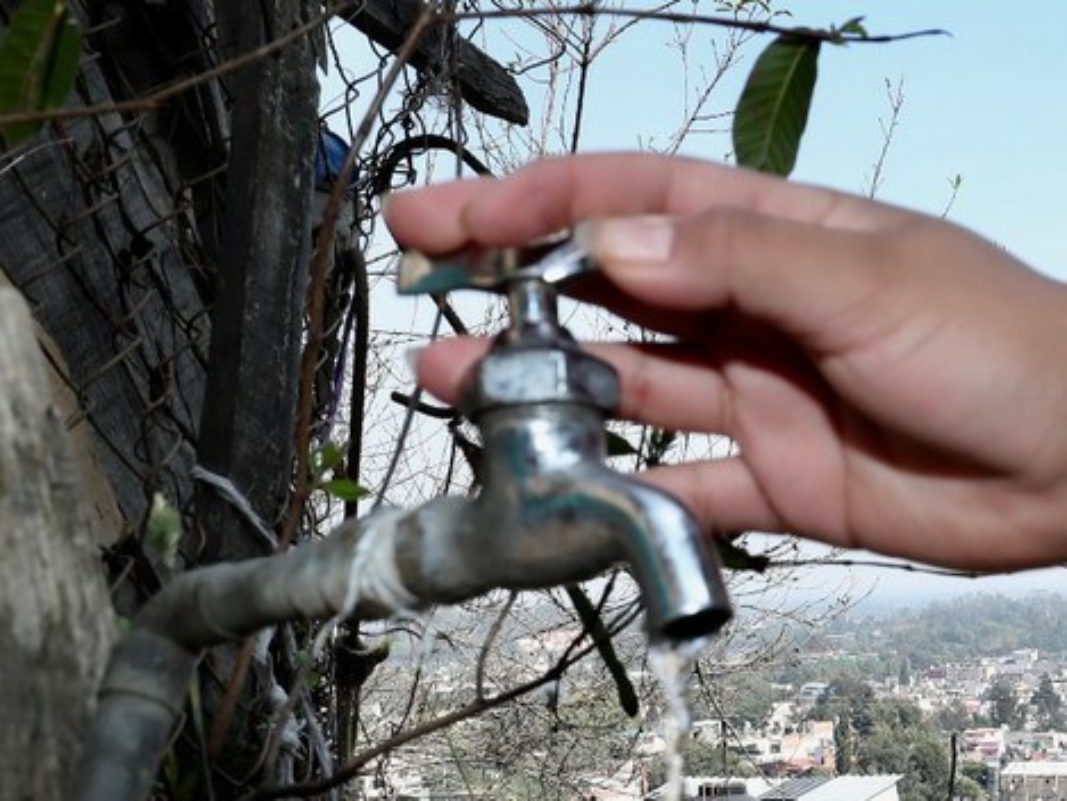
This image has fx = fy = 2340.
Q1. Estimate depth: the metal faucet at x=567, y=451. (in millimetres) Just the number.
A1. 505

